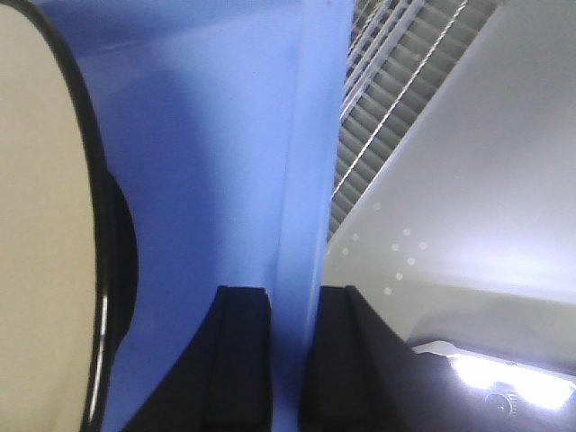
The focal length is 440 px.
Prompt: Depth estimate for point (319, 124), please. Answer in inches.
Response: 4.3 inches

Prompt: Quick one: depth of point (37, 390)? Answer in inches.
Response: 5.6 inches

Prompt: Work out how far point (130, 239) is from the camera's viewpoint. Answer in inches.
Response: 7.7 inches

Prompt: What's the camera's distance to point (566, 67)? Answer in inches.
Response: 34.8 inches

Prompt: Which has the larger depth value, point (483, 325) or point (280, 345)?
Response: point (483, 325)

Prompt: Point (432, 239) closer than 20 inches to the lens? (yes/no)
Response: no

Prompt: In the actual world, point (280, 345) is how far from point (37, 390)? Answer in inches.
Response: 3.7 inches

